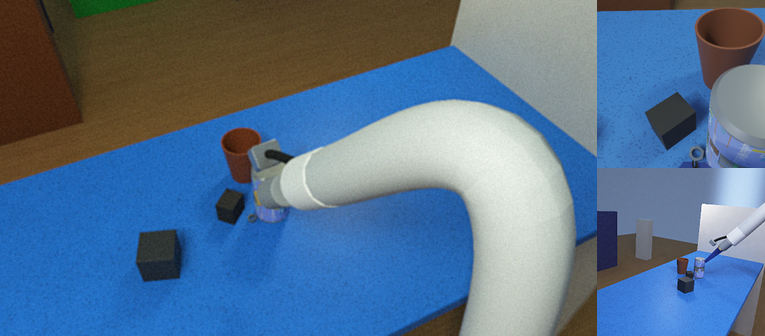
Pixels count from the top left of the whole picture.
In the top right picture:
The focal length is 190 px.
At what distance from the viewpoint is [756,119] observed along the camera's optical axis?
115 millimetres

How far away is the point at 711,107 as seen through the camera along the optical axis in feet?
0.42

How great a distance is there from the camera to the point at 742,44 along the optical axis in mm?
260

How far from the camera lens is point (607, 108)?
0.896 feet

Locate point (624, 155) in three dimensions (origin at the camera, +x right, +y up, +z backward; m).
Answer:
(-0.069, -0.087, -0.230)

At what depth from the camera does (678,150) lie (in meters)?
0.23

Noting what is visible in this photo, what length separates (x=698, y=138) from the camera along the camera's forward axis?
0.775 ft

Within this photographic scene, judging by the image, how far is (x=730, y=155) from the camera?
0.14m

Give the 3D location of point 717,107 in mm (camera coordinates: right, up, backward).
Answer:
(24, -15, -123)

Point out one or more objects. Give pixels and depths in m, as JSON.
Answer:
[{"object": "block", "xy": [672, 120], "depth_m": 0.204}, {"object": "cup", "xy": [729, 35], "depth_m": 0.265}, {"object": "can", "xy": [755, 121], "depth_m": 0.114}, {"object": "nut", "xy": [698, 149], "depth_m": 0.222}]

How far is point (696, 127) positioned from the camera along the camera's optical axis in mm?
240
